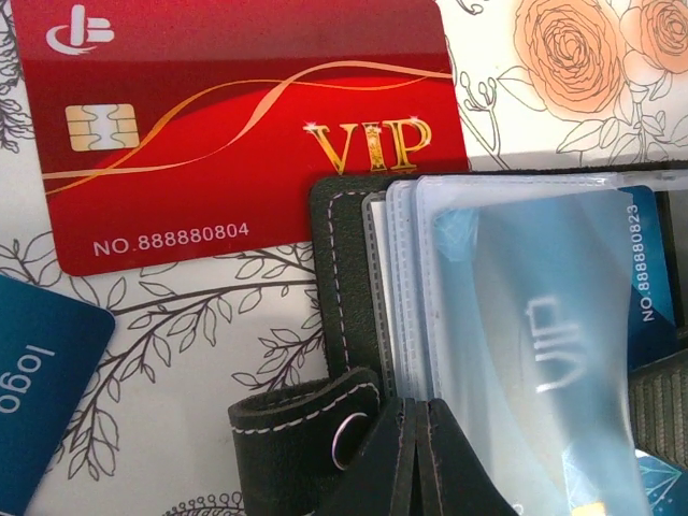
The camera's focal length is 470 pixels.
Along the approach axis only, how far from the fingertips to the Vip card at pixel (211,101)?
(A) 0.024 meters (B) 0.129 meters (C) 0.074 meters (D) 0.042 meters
A
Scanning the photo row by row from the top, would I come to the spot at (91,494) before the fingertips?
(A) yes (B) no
B
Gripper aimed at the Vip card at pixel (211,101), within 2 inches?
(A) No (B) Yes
A
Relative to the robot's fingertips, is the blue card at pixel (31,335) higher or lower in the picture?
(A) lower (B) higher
B
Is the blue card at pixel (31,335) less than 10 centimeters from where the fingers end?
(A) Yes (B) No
A
